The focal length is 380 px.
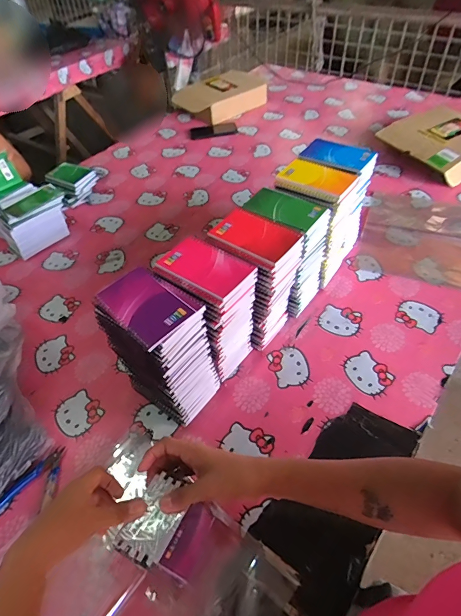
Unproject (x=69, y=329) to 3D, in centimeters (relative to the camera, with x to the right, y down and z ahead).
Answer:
(-34.6, 4.6, 80.4)

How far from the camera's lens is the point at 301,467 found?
1.435 feet

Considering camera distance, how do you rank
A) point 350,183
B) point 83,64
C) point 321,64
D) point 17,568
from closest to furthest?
1. point 17,568
2. point 350,183
3. point 321,64
4. point 83,64

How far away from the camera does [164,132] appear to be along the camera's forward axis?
1.400 metres

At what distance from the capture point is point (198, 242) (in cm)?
60.5

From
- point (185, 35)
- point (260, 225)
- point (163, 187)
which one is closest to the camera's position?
point (260, 225)

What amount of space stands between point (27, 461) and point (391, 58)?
2.029 meters

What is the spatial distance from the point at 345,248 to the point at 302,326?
0.786 ft

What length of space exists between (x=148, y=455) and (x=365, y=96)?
5.682 feet

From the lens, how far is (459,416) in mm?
1675

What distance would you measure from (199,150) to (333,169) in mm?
729

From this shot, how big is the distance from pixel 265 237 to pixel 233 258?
0.234ft

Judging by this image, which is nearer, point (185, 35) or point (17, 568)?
point (17, 568)

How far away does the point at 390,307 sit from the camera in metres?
0.802

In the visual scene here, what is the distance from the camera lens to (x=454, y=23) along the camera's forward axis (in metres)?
1.533

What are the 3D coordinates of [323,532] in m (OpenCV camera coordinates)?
(0.131, 0.317, 0.530)

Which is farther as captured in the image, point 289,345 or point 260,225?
point 289,345

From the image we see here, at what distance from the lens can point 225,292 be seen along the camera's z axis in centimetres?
52.4

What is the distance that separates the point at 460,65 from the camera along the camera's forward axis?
1601 mm

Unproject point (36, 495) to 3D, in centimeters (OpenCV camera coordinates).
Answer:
(-30.3, 29.2, 58.7)

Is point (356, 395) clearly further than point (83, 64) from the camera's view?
No

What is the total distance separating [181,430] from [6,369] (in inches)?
12.22

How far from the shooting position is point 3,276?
3.074 feet
